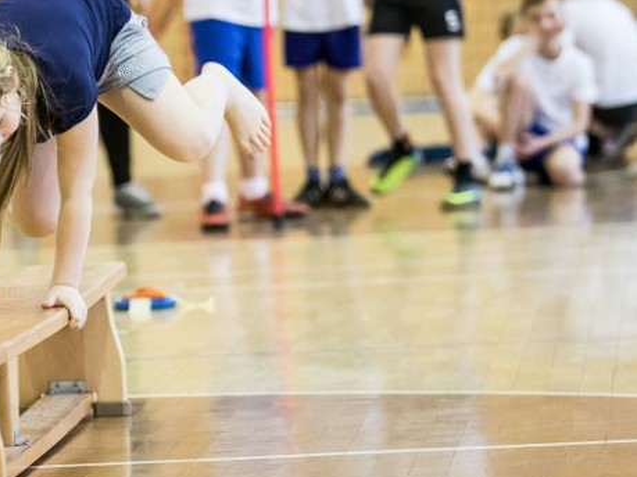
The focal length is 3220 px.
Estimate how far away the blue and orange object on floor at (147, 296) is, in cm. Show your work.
Edges: (113, 302), (177, 302)
Real size ≈ 19.0 cm
Apparent size = 177 - 113 = 64 px
Depth = focal length * real size / apparent size = 3220 * 19.0 / 64 = 955.9 cm
